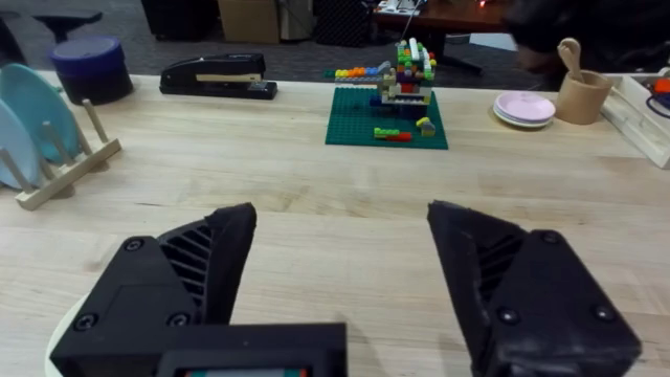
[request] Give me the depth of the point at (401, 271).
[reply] ~347 millimeters
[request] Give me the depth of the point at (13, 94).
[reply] ~423 millimeters
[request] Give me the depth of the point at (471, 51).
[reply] ~2875 millimeters
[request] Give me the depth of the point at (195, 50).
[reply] ~3135 millimeters
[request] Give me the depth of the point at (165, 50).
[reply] ~3132 millimeters
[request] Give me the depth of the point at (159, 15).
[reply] ~3167 millimeters
